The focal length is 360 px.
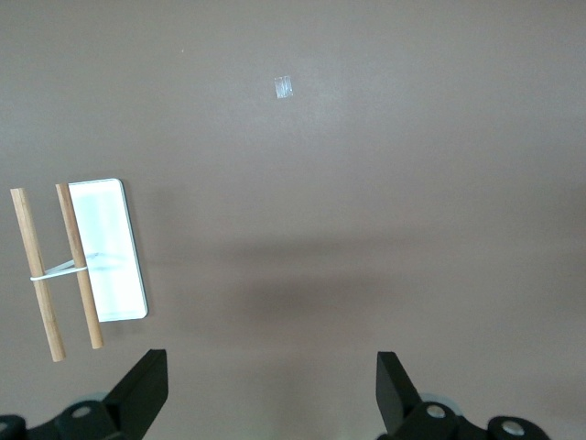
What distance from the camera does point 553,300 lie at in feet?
1.912

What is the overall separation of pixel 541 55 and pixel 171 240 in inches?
24.96

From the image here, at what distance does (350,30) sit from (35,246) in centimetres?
52.9

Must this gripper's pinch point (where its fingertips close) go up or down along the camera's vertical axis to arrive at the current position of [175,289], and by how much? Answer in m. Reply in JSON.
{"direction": "down", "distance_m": 0.049}

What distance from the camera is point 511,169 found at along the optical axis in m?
0.547

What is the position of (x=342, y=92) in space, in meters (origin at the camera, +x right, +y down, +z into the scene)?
(0.071, -0.199, 0.536)

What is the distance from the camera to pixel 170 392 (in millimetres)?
644

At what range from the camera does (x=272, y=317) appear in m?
0.608

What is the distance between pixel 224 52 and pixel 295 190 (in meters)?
0.233

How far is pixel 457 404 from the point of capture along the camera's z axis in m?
0.625

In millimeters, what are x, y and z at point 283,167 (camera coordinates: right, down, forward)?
(-20, -89, 560)

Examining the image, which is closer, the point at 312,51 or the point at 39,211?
the point at 312,51

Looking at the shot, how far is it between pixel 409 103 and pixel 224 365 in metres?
0.535

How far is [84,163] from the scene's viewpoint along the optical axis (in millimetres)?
572

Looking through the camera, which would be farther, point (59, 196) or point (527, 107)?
point (527, 107)

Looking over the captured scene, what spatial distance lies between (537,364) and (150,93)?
78.3 cm

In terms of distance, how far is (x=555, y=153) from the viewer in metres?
0.540

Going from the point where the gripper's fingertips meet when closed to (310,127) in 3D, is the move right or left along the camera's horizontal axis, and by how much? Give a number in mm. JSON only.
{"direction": "right", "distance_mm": 33}

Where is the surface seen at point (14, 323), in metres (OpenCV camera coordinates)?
(-0.504, 0.177, 0.629)

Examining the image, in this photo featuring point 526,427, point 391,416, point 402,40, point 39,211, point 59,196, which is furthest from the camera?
point 39,211

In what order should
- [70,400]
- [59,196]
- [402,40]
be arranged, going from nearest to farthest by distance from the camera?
[59,196]
[402,40]
[70,400]

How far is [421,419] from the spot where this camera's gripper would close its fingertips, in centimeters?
7.9

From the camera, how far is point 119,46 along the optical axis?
53.7cm

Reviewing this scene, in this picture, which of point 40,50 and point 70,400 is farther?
point 70,400

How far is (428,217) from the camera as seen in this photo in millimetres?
566

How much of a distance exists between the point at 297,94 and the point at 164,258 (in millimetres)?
344

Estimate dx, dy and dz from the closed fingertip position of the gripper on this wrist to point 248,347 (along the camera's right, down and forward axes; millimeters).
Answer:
(-73, 155, 456)
